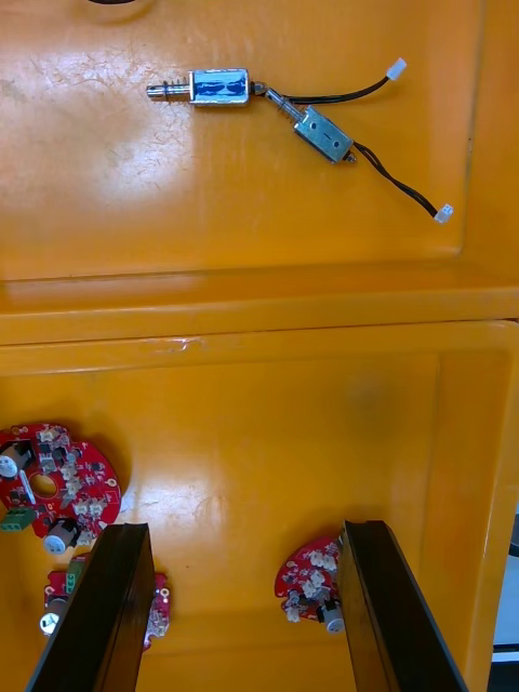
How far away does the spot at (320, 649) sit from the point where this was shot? 34.1 centimeters
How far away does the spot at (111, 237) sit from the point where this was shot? 24.3 centimeters
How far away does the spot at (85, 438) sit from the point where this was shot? 27.9 centimeters
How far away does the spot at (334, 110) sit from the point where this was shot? 22.8 centimeters
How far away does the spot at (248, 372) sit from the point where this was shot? 27.0 centimeters
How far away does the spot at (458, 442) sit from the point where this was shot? 26.0 centimeters
